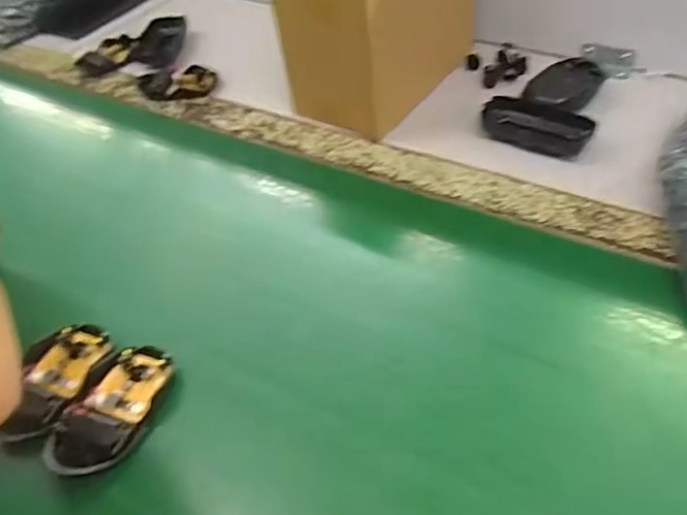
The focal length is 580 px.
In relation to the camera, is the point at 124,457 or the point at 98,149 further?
the point at 98,149

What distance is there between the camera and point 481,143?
22.40 inches

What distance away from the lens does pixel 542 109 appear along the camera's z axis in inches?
22.43

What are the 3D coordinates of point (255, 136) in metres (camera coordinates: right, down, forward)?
(-0.093, -0.131, 0.633)

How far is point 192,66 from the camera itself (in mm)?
740

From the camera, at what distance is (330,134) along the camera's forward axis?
617 mm

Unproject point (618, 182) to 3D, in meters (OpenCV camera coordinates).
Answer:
(0.253, -0.069, 0.511)

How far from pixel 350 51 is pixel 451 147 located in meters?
0.136

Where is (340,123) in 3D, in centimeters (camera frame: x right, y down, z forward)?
(-0.2, -14.4, 61.8)

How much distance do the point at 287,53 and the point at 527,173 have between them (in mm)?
267

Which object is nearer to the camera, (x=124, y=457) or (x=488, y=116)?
(x=124, y=457)

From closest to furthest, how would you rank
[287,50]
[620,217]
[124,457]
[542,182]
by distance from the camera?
[124,457] < [620,217] < [542,182] < [287,50]

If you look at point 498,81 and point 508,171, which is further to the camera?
point 498,81

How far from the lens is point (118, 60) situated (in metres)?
0.781

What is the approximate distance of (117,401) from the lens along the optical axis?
41.9 cm

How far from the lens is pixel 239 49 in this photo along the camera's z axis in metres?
0.815

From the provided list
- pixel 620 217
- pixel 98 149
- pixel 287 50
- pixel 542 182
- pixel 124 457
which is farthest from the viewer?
pixel 98 149

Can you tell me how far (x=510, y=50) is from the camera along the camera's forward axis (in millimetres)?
686

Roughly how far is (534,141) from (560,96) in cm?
7.4

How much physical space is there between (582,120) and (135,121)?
488mm

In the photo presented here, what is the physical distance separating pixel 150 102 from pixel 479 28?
1.365ft

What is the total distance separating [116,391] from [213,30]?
62.0cm

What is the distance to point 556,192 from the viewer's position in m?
0.508
